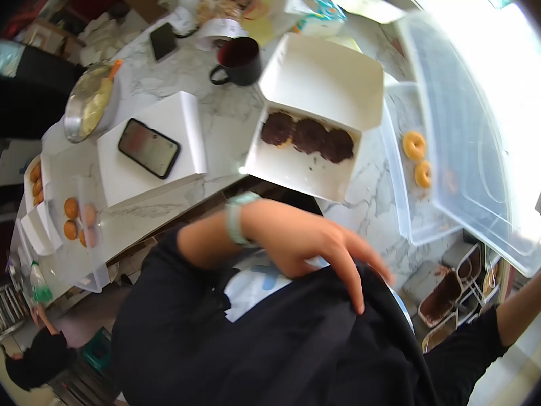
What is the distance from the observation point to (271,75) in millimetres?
322

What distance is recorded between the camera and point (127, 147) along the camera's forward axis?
36.7cm

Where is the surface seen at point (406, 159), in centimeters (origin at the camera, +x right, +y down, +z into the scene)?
(31.1, -10.2, 39.8)

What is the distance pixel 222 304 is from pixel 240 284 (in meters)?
0.029

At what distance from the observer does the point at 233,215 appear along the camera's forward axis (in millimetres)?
216

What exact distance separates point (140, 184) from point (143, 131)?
4.48 inches

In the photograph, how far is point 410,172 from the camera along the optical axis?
40.3cm

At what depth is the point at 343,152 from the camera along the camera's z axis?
37.8cm

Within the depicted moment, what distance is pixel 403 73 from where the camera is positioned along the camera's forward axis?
385 mm

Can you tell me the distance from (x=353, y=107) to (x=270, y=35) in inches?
11.64

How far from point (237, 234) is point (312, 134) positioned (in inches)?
10.47

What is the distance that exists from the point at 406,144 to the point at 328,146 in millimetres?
201

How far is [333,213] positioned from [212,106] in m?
0.358

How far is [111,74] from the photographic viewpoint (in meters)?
0.316

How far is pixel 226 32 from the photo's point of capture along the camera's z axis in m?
0.349

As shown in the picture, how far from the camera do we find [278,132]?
383mm

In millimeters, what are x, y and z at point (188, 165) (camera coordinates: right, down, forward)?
(-158, -74, 379)

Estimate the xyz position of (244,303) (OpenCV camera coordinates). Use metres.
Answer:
(-0.024, 0.094, 0.179)
